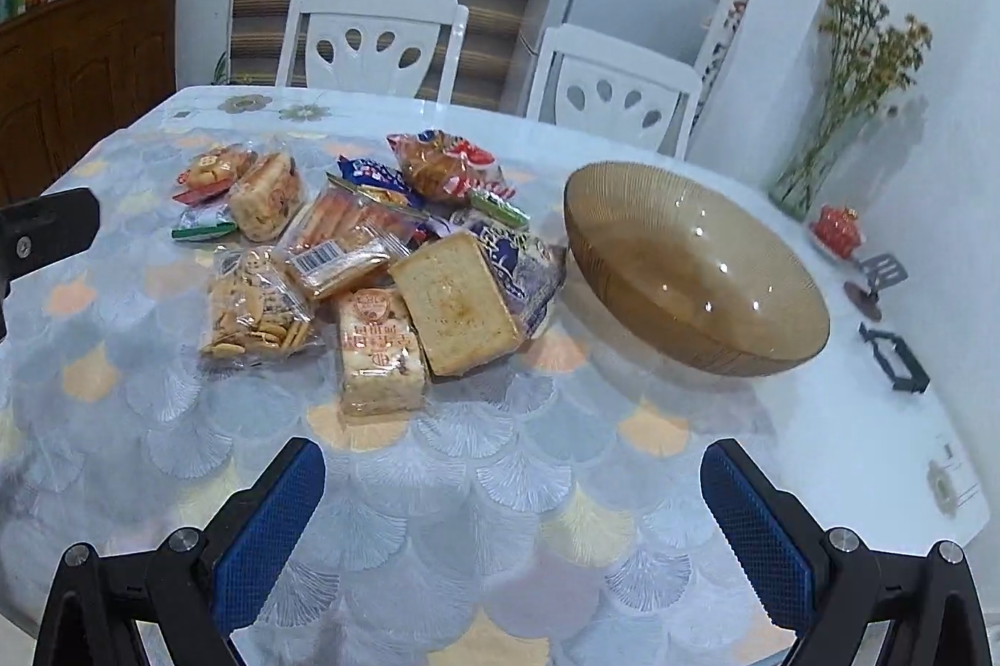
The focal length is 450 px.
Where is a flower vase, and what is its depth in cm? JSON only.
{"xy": [812, 179], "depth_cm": 71.3}
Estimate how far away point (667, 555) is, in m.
0.219
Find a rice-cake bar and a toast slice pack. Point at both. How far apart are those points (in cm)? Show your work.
Rice-cake bar: pixel (379, 352), depth ≈ 23.9 cm
Toast slice pack: pixel (456, 301), depth ≈ 25.7 cm
Gap across the image ≈ 5.0 cm
Depth gap = 25.7 - 23.9 = 1.8 cm
Total distance = √(gap across the image² + depth gap²) = √(5.0² + 1.8²) = 5.3 cm
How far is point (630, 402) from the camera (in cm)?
30.0
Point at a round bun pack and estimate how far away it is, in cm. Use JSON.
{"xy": [442, 163], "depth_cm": 37.8}
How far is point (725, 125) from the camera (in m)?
0.845
